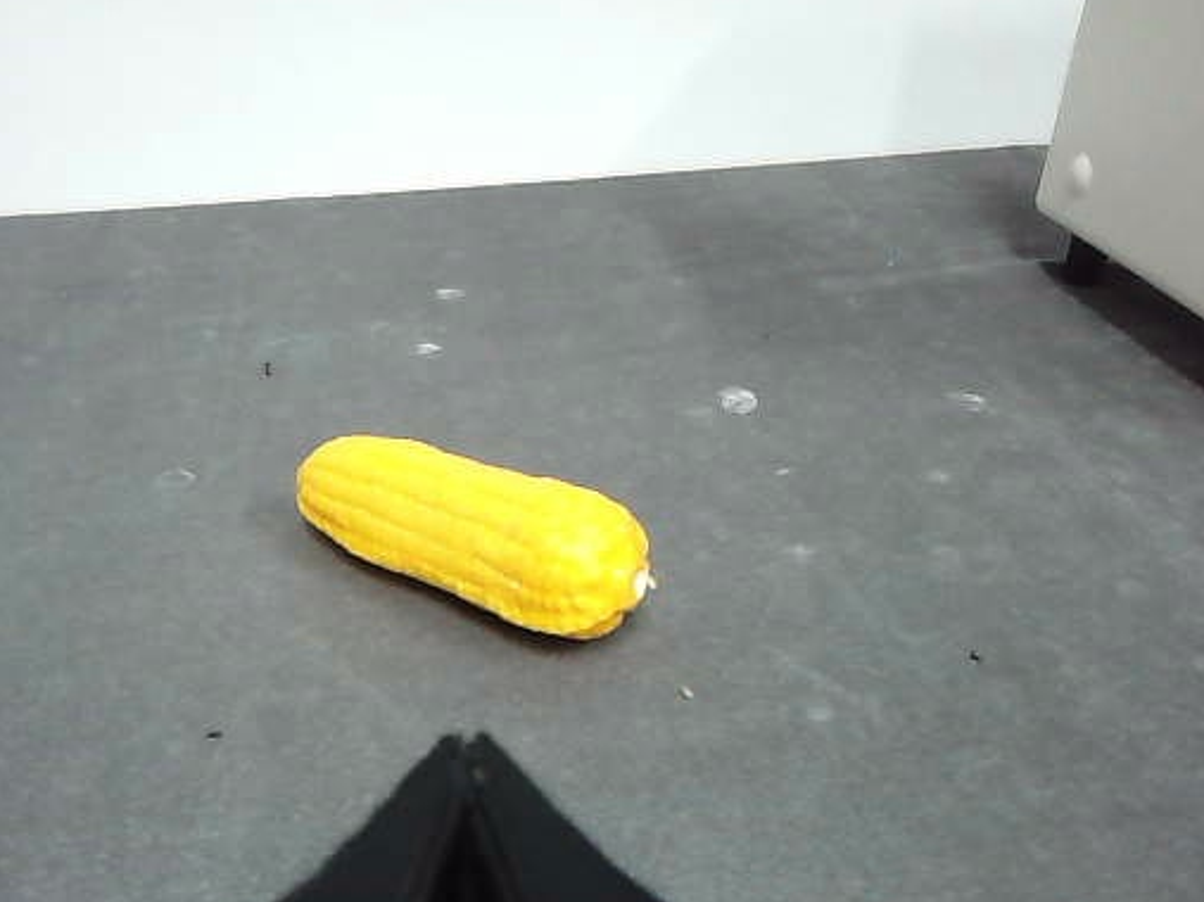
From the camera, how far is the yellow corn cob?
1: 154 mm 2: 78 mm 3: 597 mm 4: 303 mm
4
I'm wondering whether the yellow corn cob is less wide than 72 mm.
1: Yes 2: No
1
